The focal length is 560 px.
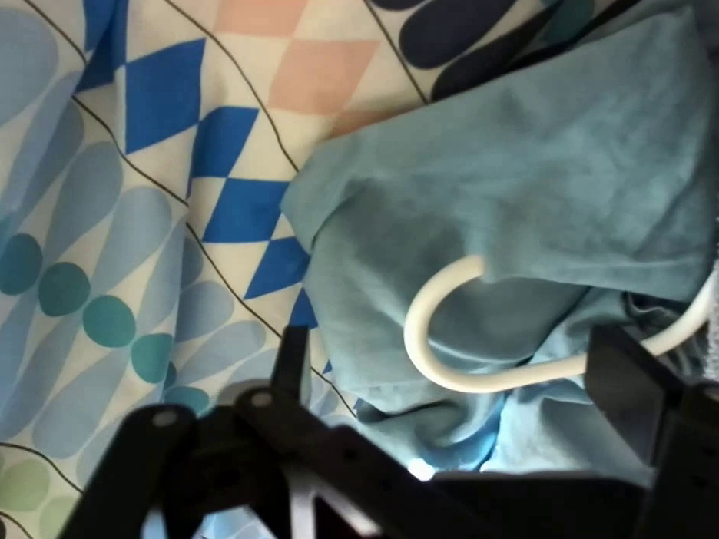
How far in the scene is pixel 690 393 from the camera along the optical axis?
0.121m

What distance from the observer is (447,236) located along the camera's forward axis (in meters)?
0.180

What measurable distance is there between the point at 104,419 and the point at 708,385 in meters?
0.180

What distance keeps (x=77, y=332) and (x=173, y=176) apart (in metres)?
0.060

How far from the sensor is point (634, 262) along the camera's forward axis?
187 mm

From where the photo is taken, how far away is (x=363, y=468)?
0.290ft

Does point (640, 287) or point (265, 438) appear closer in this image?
point (265, 438)

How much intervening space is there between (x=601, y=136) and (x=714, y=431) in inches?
3.48

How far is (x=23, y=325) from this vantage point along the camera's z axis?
0.539 feet

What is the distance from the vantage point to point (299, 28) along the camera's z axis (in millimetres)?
148

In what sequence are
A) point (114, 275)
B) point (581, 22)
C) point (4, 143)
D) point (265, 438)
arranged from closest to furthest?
point (265, 438) → point (4, 143) → point (581, 22) → point (114, 275)

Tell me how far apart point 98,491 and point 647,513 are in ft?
0.267

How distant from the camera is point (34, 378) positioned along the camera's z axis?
17.4cm

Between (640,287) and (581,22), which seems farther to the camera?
(640,287)

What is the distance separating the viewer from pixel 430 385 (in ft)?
0.775

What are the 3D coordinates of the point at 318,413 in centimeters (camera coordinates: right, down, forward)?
(-1.8, 6.3, 24.3)

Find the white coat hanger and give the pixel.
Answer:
(503, 377)

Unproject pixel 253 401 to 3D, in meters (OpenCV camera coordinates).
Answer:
(-0.022, 0.027, 0.115)
